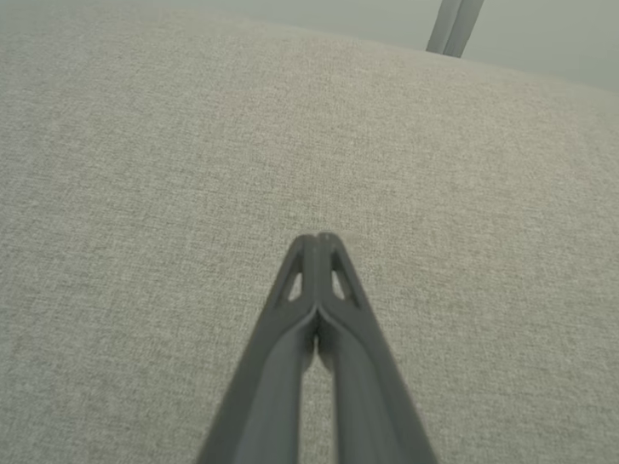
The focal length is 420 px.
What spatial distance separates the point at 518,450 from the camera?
152mm

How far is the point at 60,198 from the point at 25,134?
0.060m

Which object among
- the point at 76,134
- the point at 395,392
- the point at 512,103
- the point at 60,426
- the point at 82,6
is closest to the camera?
the point at 395,392

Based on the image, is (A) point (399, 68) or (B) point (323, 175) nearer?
(B) point (323, 175)

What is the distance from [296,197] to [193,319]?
0.084 m

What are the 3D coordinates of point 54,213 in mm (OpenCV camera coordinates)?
(-117, -9, 188)

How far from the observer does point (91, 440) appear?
0.135 m

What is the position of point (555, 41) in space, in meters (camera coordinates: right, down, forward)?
(0.428, -0.331, 0.696)

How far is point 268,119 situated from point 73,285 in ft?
0.493

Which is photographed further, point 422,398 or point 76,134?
point 76,134

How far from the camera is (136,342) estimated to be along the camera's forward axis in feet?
0.511

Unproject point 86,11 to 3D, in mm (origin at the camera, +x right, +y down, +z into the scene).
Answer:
(-201, -201, 363)

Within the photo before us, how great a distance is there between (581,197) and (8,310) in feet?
0.993

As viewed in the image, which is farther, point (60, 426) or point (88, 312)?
point (88, 312)

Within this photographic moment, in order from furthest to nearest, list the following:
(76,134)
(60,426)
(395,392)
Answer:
1. (76,134)
2. (60,426)
3. (395,392)

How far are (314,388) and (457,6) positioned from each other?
0.713m

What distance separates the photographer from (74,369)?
0.482 ft

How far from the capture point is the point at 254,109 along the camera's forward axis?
0.874 feet

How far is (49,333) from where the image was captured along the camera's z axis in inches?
6.03

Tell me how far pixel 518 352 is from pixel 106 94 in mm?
270

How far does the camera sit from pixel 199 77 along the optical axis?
287 mm

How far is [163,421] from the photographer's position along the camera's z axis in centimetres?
14.1

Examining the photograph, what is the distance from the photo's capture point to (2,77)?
0.262 meters
